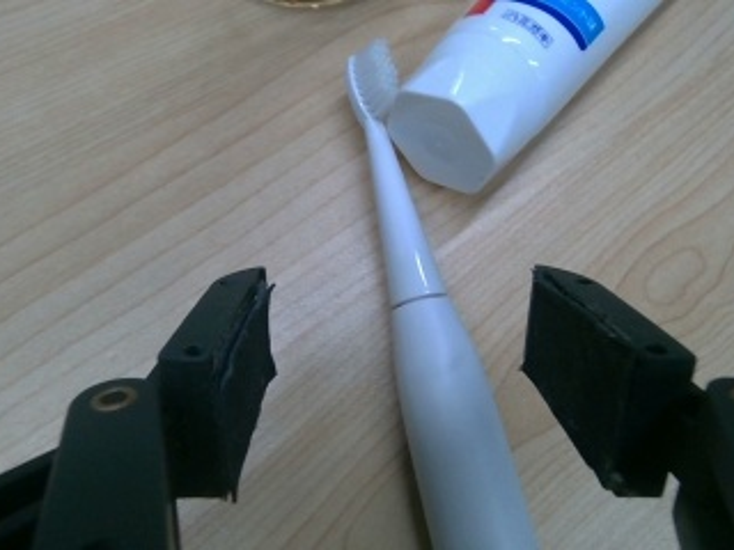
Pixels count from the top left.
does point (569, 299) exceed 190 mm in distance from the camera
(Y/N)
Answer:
N
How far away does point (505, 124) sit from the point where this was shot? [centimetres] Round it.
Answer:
It's roughly 13 cm from the lens.
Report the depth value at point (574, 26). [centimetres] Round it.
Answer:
Roughly 14 cm.
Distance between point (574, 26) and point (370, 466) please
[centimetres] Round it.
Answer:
13 cm
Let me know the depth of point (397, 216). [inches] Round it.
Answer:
Roughly 6 in.
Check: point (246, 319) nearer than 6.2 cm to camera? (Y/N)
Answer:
N
